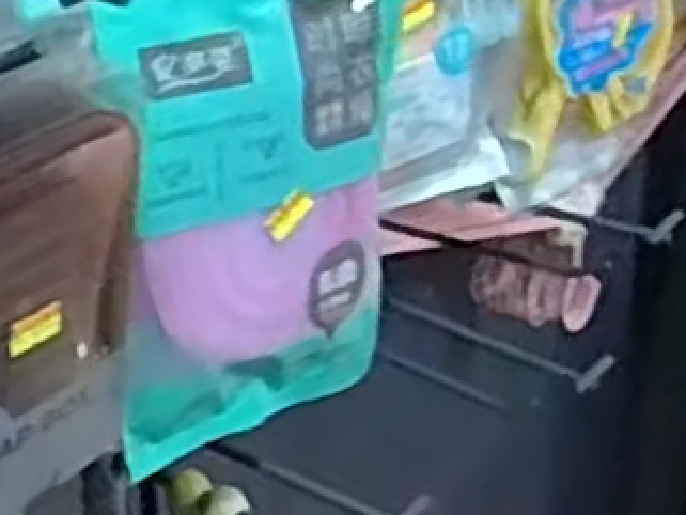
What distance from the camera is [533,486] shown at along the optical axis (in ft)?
6.743

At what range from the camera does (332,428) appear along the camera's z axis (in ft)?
6.515

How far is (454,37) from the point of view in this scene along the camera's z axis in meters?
0.734

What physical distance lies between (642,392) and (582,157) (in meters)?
1.127

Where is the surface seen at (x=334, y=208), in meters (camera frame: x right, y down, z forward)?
(-0.004, -0.020, 0.612)

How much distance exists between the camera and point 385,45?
0.596 metres

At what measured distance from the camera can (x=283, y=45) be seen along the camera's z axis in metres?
0.562

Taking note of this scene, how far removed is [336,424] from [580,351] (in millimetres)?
333

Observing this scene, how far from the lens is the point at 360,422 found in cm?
197.6

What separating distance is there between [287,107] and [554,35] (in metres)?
0.269

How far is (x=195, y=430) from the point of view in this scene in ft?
2.068

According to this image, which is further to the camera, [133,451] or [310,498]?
[310,498]

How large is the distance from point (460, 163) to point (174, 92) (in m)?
0.261

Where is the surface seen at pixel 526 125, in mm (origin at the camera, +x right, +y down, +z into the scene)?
(100, -72, 814)

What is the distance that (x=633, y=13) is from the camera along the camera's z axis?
0.829 metres

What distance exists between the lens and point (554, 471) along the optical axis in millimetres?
2047

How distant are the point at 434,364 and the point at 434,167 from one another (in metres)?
1.091

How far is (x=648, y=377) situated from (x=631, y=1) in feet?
3.942

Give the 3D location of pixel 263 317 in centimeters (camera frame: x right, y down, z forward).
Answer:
(-3.3, 2.4, 60.7)
